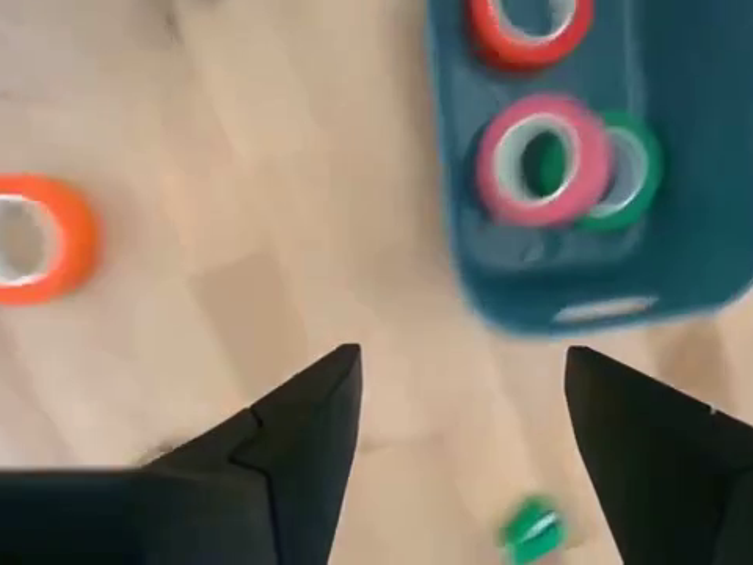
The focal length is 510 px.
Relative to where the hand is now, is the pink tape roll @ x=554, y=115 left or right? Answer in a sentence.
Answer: The side of the gripper that the pink tape roll is on is the right.
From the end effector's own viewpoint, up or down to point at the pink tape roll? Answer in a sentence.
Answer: Judging by the wrist camera, the tool tip reaches alignment with the pink tape roll by moving up.
